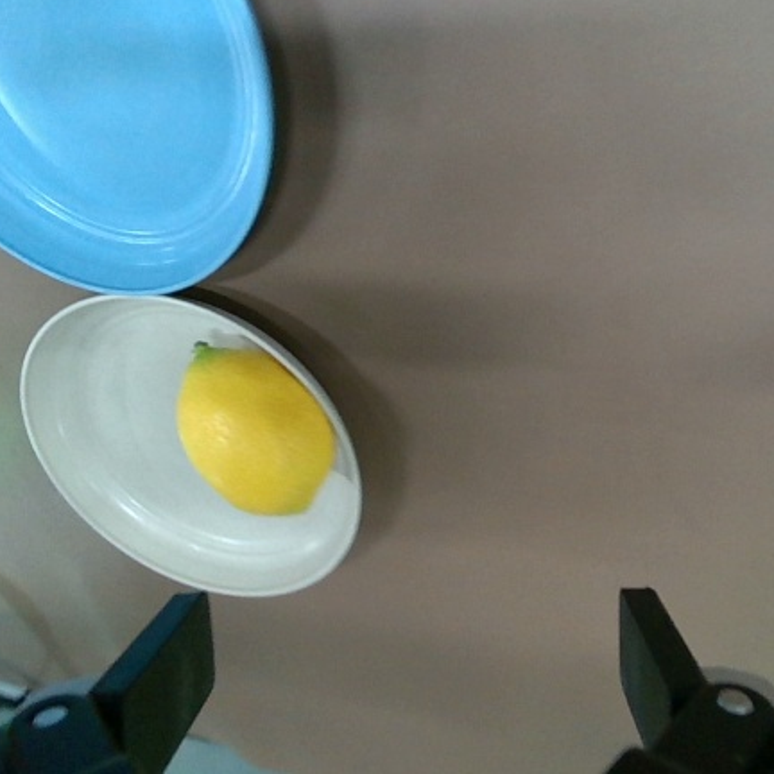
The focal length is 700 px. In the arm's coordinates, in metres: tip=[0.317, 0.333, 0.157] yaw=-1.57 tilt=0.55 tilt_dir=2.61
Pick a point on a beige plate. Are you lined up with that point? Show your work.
Beige plate: at (103, 434)
Going straight down, the gripper lands at: (544, 290)
Offset right in the image: about -0.250 m
Offset up in the image: about -0.125 m
Image right, in the arm's axes = (cos(yaw), sin(yaw)) = (cos(-1.57), sin(-1.57)) = (0.001, -1.000)
Image up, in the arm's axes = (-sin(yaw), cos(yaw)) = (1.000, 0.001)
Move = offset right * image right + offset up * image up = -0.250 * (0.001, -1.000) + (-0.125) * (1.000, 0.001) = (-0.125, 0.250) m
Target = tip + move = (0.317, 0.333) + (-0.125, 0.250) = (0.192, 0.583) m
Length of the move = sqrt((-0.125)^2 + 0.250^2) = 0.280 m
Lined up (within 0.02 m)? 0.280 >= 0.02, so no
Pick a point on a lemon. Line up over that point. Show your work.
Lemon: at (257, 430)
Going straight down, the gripper lands at: (544, 290)
Offset right in the image: about -0.116 m
Offset up in the image: about -0.062 m
Image right, in the arm's axes = (cos(yaw), sin(yaw)) = (cos(-1.57), sin(-1.57)) = (0.001, -1.000)
Image up, in the arm's axes = (-sin(yaw), cos(yaw)) = (1.000, 0.001)
Move = offset right * image right + offset up * image up = -0.116 * (0.001, -1.000) + (-0.062) * (1.000, 0.001) = (-0.062, 0.116) m
Target = tip + move = (0.317, 0.333) + (-0.062, 0.116) = (0.255, 0.449) m
Length of the move = sqrt((-0.062)^2 + 0.116^2) = 0.132 m
Lined up to begin with (within 0.02 m)? 0.132 >= 0.02, so no
